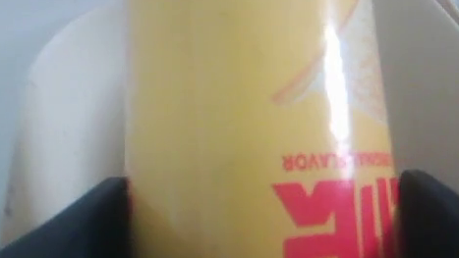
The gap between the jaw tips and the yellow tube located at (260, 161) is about 36 millimetres.
